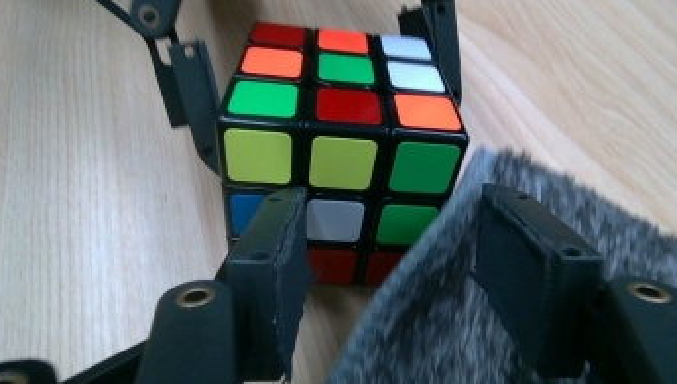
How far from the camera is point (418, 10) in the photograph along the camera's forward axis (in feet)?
0.45

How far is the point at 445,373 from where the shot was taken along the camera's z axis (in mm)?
113

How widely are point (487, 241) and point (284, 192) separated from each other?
4.5 cm

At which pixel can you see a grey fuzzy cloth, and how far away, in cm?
[453,365], 11.3 cm

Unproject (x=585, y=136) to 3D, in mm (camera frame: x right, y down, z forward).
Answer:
(115, -26, 194)

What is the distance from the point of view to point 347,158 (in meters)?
0.09

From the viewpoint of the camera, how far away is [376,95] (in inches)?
3.69

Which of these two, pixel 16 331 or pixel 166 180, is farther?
pixel 166 180

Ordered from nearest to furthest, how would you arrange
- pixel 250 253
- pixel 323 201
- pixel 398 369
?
pixel 250 253
pixel 323 201
pixel 398 369

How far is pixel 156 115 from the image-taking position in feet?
0.57

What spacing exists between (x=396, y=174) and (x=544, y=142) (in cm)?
11.4

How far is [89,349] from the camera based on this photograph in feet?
0.42

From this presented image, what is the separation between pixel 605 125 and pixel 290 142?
0.18 m

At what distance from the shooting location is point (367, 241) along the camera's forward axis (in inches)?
4.30

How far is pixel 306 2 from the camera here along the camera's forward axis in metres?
0.22

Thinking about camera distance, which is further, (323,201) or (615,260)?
(615,260)

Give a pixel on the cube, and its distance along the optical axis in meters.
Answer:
[339, 148], 0.089 meters

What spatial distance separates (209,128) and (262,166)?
0.04 m

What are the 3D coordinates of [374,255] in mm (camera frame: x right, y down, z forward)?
(10, 17, 115)
